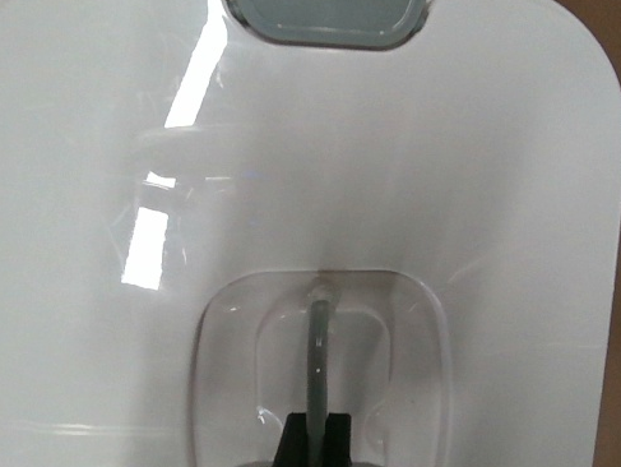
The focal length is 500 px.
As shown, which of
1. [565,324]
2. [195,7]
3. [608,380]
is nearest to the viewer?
[195,7]

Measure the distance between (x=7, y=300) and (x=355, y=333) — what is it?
0.12m

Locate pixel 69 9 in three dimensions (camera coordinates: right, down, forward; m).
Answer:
(-0.068, -0.064, 0.149)

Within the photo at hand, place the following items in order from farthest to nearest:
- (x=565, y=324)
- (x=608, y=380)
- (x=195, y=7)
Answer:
(x=608, y=380) → (x=565, y=324) → (x=195, y=7)

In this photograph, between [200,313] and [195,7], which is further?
[200,313]

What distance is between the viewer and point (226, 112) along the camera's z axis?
0.16 meters

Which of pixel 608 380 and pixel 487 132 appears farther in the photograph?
pixel 608 380

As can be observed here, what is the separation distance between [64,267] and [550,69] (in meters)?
0.17

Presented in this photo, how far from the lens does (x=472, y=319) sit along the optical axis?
0.18m

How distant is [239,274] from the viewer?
180 mm

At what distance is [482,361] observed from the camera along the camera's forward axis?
0.18m

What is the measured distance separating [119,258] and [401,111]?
108 millimetres

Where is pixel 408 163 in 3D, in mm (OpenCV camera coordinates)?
(34, -24, 170)

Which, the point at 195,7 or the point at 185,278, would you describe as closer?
the point at 195,7

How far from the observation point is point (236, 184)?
0.17 m

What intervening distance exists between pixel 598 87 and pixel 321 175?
9.9cm

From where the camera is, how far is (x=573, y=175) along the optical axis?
0.17 m

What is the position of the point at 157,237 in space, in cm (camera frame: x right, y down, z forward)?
(-5.2, 0.2, 17.5)

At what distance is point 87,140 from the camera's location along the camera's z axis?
0.16 m

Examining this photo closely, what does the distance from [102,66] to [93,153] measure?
0.088ft

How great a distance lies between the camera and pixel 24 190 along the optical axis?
0.525 feet

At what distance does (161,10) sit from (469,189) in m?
0.11

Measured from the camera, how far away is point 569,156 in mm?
167
